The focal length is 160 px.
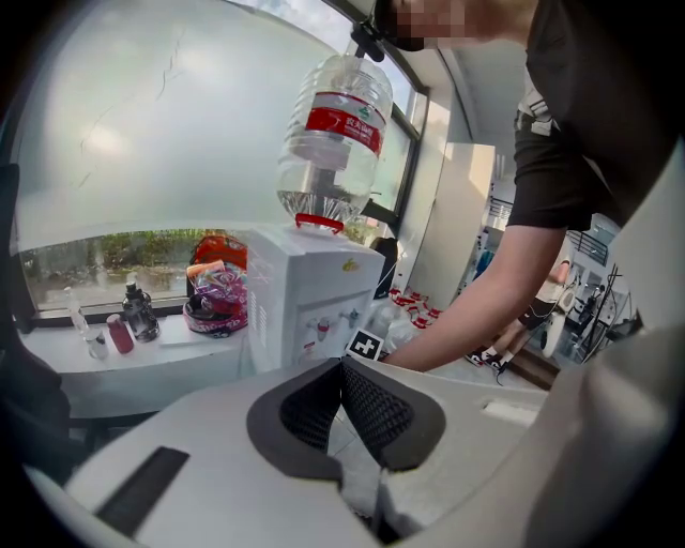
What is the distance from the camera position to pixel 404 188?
4.315ft

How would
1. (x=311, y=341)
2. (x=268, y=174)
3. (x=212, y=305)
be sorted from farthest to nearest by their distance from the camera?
(x=268, y=174)
(x=212, y=305)
(x=311, y=341)

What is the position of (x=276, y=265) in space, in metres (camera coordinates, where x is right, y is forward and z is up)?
(-0.121, 0.287, 0.014)

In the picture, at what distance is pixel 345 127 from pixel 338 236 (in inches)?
9.73

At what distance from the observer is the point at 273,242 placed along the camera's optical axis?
29.6 cm

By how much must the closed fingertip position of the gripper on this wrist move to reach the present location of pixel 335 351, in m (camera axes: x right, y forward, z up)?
(-0.030, 0.411, -0.215)

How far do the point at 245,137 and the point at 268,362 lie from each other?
35.37 inches

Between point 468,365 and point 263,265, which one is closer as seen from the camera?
point 263,265

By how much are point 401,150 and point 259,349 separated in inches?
63.46

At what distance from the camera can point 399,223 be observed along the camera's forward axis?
4.866ft

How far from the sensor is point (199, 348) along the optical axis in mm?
448

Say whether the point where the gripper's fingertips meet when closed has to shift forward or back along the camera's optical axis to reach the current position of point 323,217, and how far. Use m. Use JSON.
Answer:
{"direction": "forward", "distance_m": 0.239}

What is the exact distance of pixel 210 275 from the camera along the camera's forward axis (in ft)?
1.616

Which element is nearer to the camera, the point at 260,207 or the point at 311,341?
the point at 311,341

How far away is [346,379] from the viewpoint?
89 mm

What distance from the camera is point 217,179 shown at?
54.9 cm

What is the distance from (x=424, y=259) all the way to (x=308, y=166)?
132.5cm

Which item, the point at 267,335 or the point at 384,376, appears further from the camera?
the point at 267,335

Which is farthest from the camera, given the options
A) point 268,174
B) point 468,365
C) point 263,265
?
point 468,365

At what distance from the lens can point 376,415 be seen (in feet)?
0.210

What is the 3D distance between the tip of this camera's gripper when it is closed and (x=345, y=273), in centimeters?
24.8

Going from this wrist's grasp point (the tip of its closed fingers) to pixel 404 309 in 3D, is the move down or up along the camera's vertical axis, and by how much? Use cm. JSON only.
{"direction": "down", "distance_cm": 17.7}

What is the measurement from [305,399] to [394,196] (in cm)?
153.9

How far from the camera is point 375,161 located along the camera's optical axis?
0.323 meters

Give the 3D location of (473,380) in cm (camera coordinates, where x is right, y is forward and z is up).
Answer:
(91.5, 81.1, -74.6)

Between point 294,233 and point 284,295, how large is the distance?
0.148 meters

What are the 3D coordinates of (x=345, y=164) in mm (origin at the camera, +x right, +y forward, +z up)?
(7, 296, 226)
